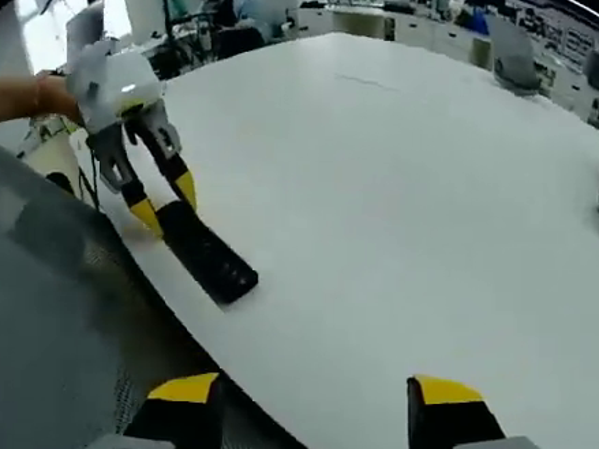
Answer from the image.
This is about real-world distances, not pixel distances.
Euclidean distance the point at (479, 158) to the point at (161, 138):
432 mm
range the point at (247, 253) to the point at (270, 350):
101 mm
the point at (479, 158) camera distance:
373 mm
